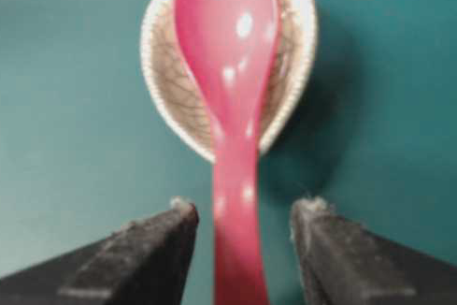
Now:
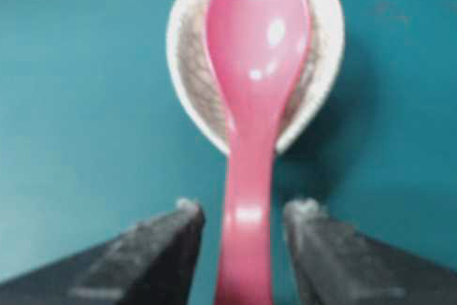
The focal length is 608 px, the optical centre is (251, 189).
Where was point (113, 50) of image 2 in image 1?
[98, 71]
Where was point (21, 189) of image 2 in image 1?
[27, 223]
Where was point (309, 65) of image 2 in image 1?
[286, 56]
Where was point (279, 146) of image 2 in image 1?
[262, 145]
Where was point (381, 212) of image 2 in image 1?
[380, 193]
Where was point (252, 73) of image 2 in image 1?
[226, 73]
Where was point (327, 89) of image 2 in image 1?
[304, 78]
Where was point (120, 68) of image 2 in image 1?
[106, 88]
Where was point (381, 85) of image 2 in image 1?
[366, 61]
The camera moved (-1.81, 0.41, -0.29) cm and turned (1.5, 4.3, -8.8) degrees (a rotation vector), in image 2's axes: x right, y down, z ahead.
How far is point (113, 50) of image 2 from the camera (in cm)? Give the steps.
Match in image 1: (98, 71)
Lens distortion: small
Corrected for the turn = (98, 71) rotated by (-1.5, -4.3, 8.8) degrees = (69, 59)
Shift in x = 69 - 113 = -44 px
Pixels from centre = 69 - 251 = -182 px
Depth = (focal length × move right - pixels from centre × move ahead) / shift = (608 × (-1.81) - (-182) × (-0.29)) / (-44) = (-1100.48 - 52.78) / (-44) = -1153.26 / (-44) = 26.2 cm
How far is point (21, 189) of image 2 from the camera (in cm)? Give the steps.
Match in image 1: (27, 223)
Lens distortion: small
Corrected for the turn = (27, 223) rotated by (-1.5, -4.3, 8.8) degrees = (-30, 201)
Shift in x = -30 - 21 = -51 px
Pixels from centre = -30 - 251 = -281 px
Depth = (focal length × move right - pixels from centre × move ahead) / shift = (608 × (-1.81) - (-281) × (-0.29)) / (-51) = (-1100.48 - 81.49) / (-51) = -1181.97 / (-51) = 23.2 cm
